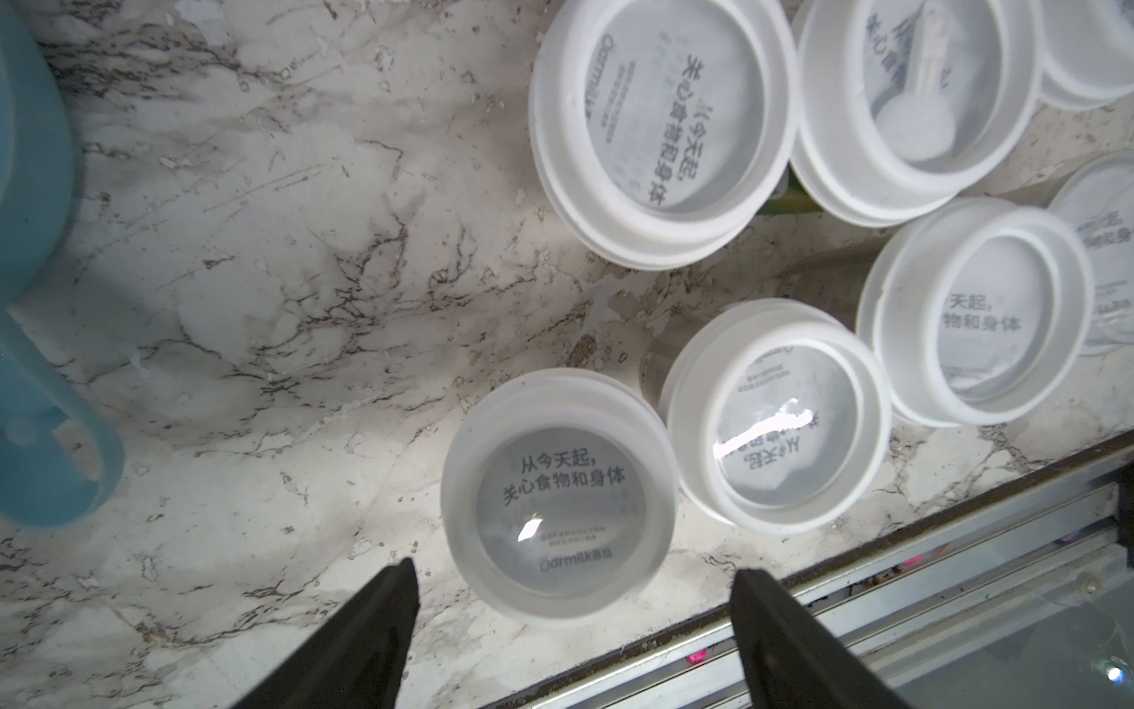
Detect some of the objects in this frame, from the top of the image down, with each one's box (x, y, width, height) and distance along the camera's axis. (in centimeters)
white lidded jar: [529, 0, 270, 270], 9.8 cm
white lidded jar: [791, 0, 253, 227], 11.1 cm
white lidded jar: [785, 198, 309, 229], 12.3 cm
white lidded jar: [642, 299, 249, 235], 11.5 cm
white lidded jar: [441, 369, 236, 258], 10.1 cm

